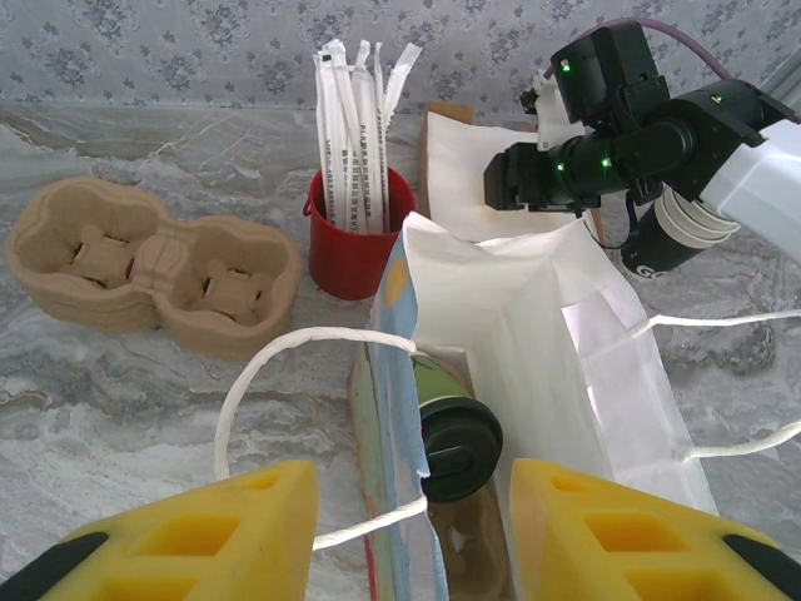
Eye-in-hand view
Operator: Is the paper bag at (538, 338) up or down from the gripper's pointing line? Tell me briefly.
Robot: Shift down.
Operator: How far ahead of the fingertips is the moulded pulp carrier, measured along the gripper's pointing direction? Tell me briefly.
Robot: That'd be 28.4 centimetres.
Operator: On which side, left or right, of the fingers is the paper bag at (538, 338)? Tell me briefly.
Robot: Confirmed: right.
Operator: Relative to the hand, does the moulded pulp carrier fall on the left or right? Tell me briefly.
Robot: For the moulded pulp carrier, it's left.
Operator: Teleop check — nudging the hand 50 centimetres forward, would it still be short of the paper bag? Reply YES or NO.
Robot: NO
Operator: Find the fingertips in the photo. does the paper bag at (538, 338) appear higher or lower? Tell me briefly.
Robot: In the photo, the paper bag at (538, 338) appears higher than the fingertips.
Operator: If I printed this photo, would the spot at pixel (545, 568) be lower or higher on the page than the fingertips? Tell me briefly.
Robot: The spot at pixel (545, 568) is lower in the photo.
